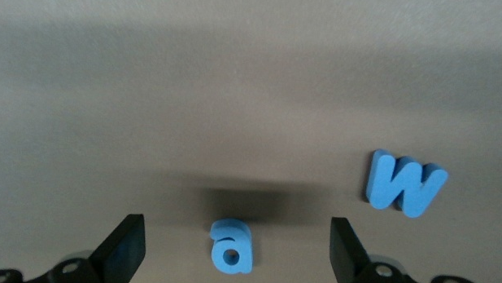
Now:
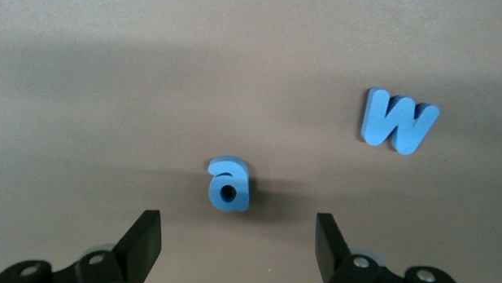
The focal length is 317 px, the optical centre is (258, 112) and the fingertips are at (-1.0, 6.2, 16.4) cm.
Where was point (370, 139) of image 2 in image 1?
[376, 203]
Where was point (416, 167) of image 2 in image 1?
[424, 230]
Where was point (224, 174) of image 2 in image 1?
[226, 239]
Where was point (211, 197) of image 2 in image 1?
[214, 260]
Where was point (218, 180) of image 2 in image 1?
[221, 244]
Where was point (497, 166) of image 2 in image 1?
out of view
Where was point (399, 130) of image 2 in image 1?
[406, 194]
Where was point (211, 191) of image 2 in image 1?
[214, 254]
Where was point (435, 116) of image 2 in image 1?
[443, 179]
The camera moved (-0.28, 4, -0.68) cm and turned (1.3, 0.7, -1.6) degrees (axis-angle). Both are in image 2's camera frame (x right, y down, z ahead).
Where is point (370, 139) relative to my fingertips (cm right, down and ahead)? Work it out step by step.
In image 1: (376, 203)
Lens distortion: small
With the camera's turn undone = (376, 203) rotated by (-1.3, -0.7, 1.6) degrees = (370, 214)
Shift in y = 214 - 139 = 75 px
Pixels from centre = 214 - 112 = 102 px
Depth = (focal length * move down - pixels from centre * move ahead) / shift = (317 * 4 - 102 * (-0.68)) / 75 = (1268 - (-69.36)) / 75 = 1337.36 / 75 = 17.8 cm
Right of the camera = (x - centre x) * depth / focal length = (370 - 258) * 17.8 / 317 = 6.3 cm
Down from the camera = (y - centre y) * depth / focal length = (139 - 112) * 17.8 / 317 = 1.5 cm
From the fingertips = (right, down, depth) - fingertips = (6.3, 1.5, 17.8) - (-1.0, 6.2, 16.4) = (7.3, -4.7, 1.4) cm
Between the fingers? no
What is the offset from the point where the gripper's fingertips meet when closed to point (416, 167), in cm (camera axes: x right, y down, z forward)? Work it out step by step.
In image 1: (424, 230)
Lens distortion: small
With the camera's turn undone = (424, 230) rotated by (-1.3, -0.7, 1.6) degrees = (417, 242)
Shift in y = 242 - 167 = 75 px
Pixels from centre = 242 - 112 = 130 px
Depth = (focal length * move down - pixels from centre * move ahead) / shift = (317 * 4 - 130 * (-0.68)) / 75 = (1268 - (-88.4)) / 75 = 1356.4 / 75 = 18.1 cm
Right of the camera ≈ 9.2 cm
Down from the camera ≈ 3.2 cm
From the fingertips = (right, down, depth) - fingertips = (9.2, 3.2, 18.1) - (-1.0, 6.2, 16.4) = (10.2, -3.0, 1.7) cm
Between the fingers? no
